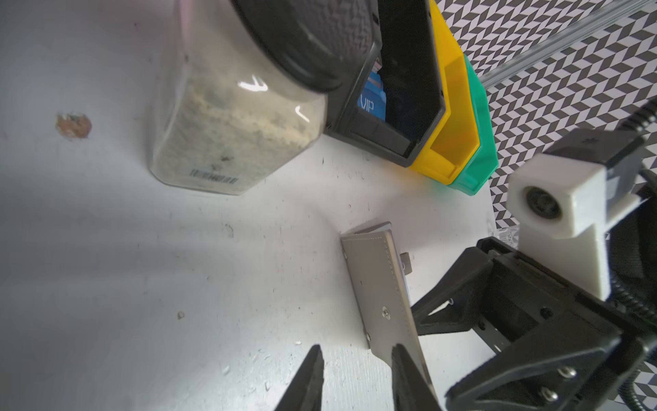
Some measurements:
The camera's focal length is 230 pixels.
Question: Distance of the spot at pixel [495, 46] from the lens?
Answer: around 624 millimetres

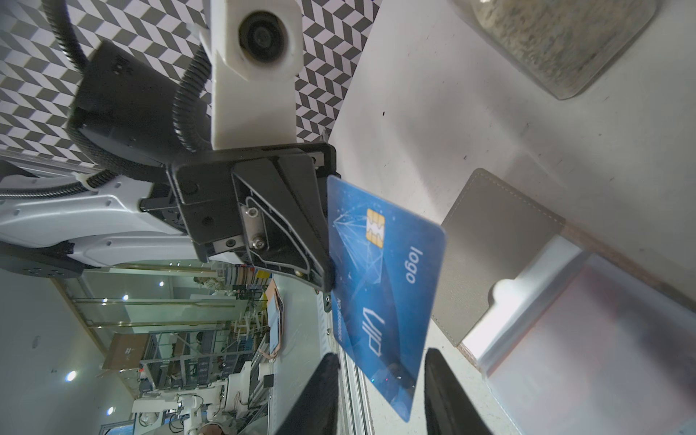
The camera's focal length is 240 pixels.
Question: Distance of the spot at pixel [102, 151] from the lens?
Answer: around 174 millimetres

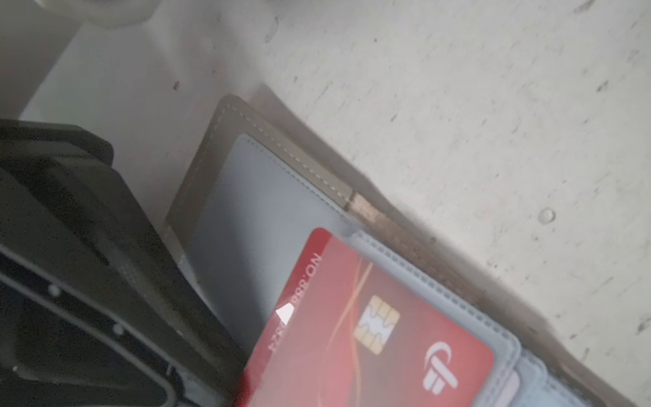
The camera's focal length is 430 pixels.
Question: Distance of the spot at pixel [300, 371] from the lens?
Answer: around 103 millimetres

